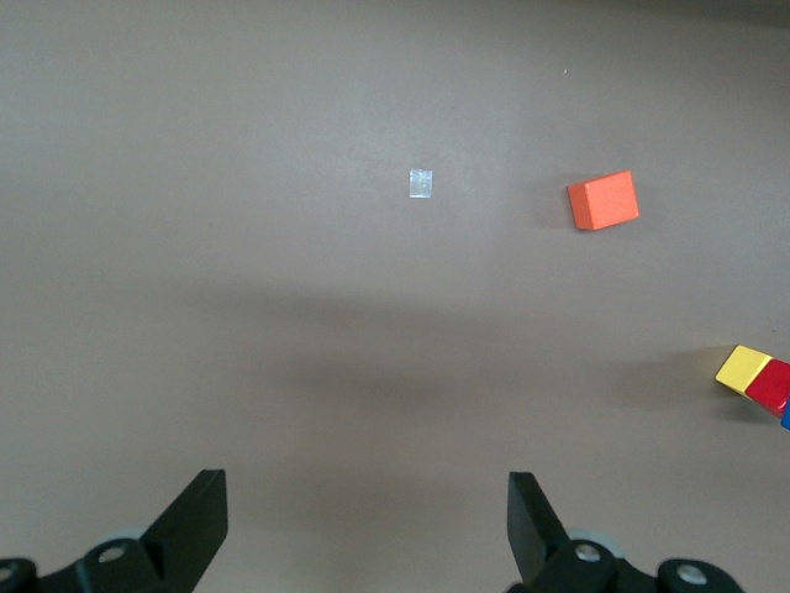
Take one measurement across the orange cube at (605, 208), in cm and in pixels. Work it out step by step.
True span ≈ 5.1 cm
Opposite edges: (598, 177), (609, 226)
Span in pixels = √((609 − 598)² + (226 − 177)²) = 50 px
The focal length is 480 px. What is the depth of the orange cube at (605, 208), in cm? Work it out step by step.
Distance = focal length × true span ÷ span in pixels = 480 × 5.1 ÷ 50 = 49.0 cm
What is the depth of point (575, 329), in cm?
56.0
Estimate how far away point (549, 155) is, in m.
0.525
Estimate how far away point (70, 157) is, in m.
0.511
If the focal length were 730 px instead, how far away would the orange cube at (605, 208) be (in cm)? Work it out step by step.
Distance = focal length × true span ÷ span in pixels = 730 × 5.1 ÷ 50 = 74.5 cm
